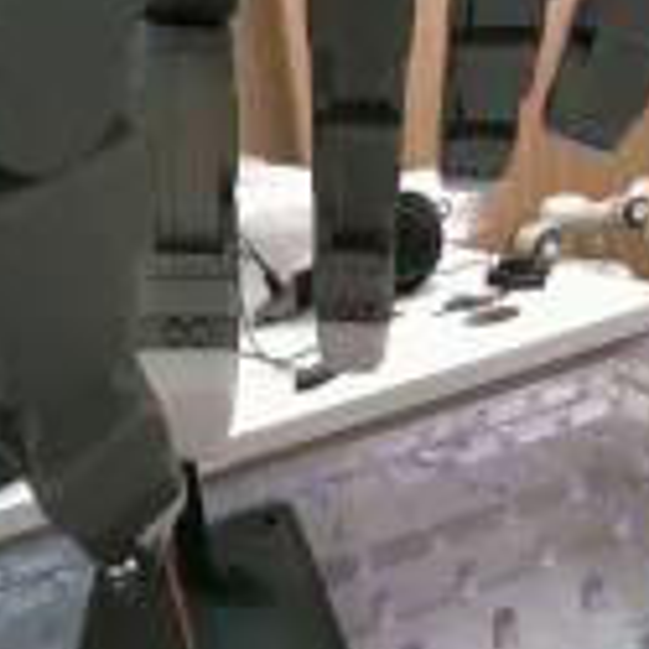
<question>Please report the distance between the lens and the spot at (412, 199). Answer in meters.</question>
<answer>It's roughly 0.917 m from the lens.</answer>
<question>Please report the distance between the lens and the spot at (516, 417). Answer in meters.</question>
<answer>It's roughly 0.295 m from the lens.</answer>
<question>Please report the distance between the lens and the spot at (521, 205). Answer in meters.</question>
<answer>It's roughly 2.693 m from the lens.</answer>
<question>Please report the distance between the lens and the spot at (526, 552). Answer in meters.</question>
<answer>It's roughly 0.206 m from the lens.</answer>
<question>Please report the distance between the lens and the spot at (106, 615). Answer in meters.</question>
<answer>It's roughly 0.203 m from the lens.</answer>
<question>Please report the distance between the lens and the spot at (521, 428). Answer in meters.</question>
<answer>It's roughly 0.285 m from the lens.</answer>
